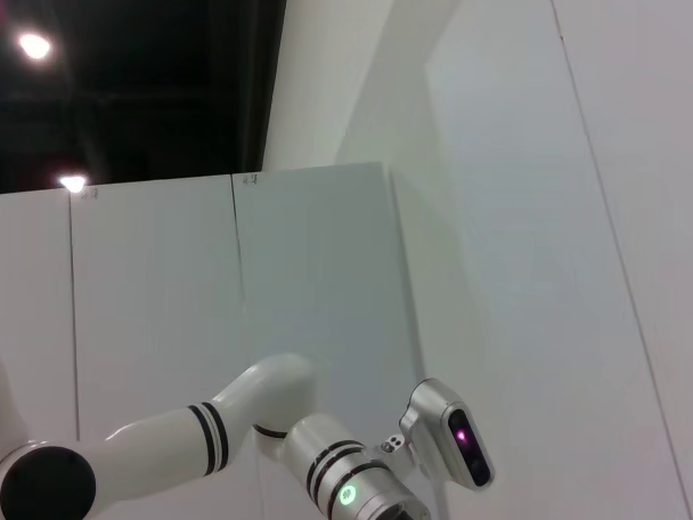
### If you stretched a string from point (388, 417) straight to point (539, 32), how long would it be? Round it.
0.9 m

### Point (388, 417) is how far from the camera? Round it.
1.6 m

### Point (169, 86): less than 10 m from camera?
yes

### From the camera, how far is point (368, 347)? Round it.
1.6 m

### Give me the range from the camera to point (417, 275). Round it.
1.5 m

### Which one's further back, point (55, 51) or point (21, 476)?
point (55, 51)

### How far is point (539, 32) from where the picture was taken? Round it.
0.9 m

